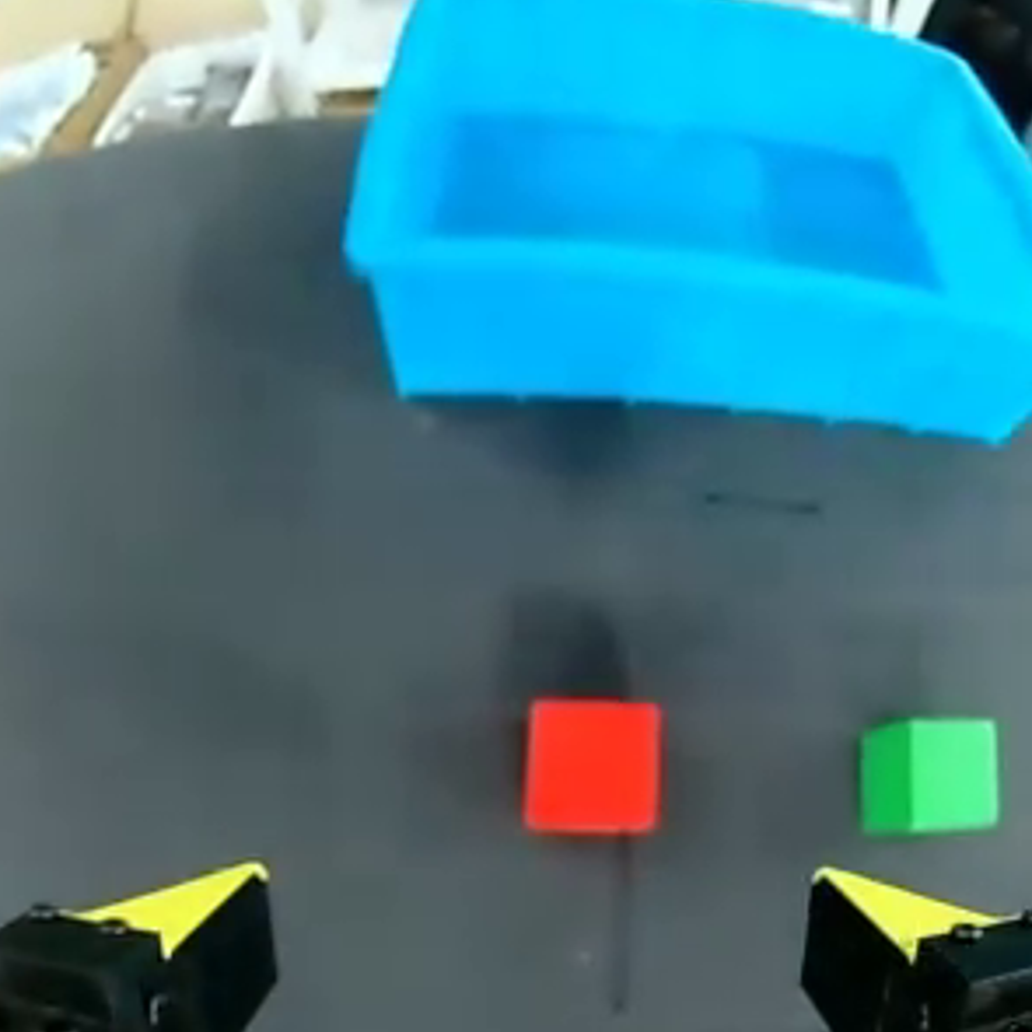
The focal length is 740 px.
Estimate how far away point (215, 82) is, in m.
1.11
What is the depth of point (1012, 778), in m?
0.20
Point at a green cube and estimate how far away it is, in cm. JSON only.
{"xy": [928, 774], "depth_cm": 17.3}
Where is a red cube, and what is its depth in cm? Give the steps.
Pixel: (589, 767)
Opposite edges: (522, 767), (662, 767)
Apparent span = 662 - 522 = 140 px
Real span: about 3.3 cm
Distance = focal length * real span / apparent span = 740 * 3.3 / 140 = 17.4 cm
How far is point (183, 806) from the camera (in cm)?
18.8
